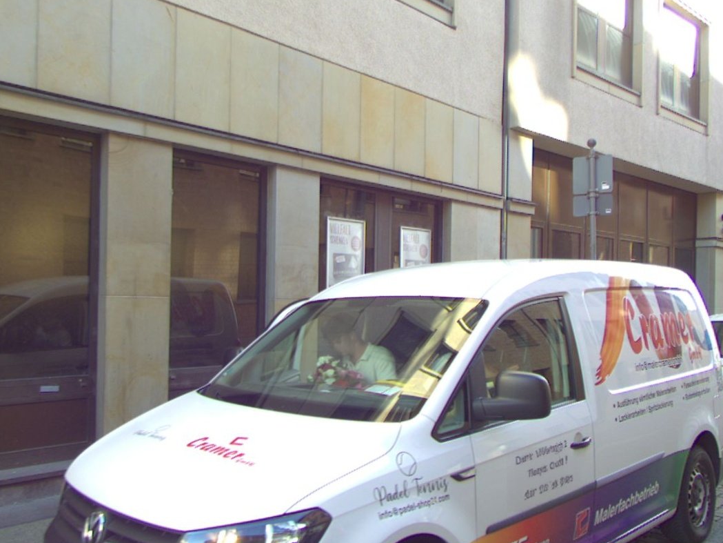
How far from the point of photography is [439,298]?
11.6 ft

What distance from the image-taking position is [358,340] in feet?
13.9

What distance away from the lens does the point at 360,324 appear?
13.7 ft

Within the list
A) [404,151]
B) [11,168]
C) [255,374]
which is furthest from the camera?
[404,151]

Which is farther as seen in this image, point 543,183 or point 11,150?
point 543,183

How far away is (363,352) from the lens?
4215 mm

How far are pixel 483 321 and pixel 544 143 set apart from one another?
8800 millimetres

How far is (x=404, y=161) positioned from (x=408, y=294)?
4.86 metres

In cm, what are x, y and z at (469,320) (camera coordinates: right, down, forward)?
(50, 22, 328)

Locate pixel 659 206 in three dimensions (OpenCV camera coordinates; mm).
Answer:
(5870, -1230, 14396)

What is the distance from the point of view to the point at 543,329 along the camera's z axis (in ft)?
12.4

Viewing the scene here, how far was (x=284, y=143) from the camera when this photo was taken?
6659 mm

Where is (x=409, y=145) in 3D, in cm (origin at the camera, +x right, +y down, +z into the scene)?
(54, -143, 827)

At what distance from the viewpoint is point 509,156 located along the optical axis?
10.1m

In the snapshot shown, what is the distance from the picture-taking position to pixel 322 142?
717 cm

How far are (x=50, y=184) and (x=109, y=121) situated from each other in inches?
26.6

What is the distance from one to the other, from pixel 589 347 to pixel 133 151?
3.80 meters

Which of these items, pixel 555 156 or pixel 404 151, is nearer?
pixel 404 151

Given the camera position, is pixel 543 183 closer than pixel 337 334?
No

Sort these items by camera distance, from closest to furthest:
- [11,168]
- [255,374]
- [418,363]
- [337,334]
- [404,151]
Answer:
[418,363]
[255,374]
[337,334]
[11,168]
[404,151]

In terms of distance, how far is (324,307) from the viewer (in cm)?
420

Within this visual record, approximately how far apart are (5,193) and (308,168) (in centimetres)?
304

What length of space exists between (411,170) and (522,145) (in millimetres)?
2659
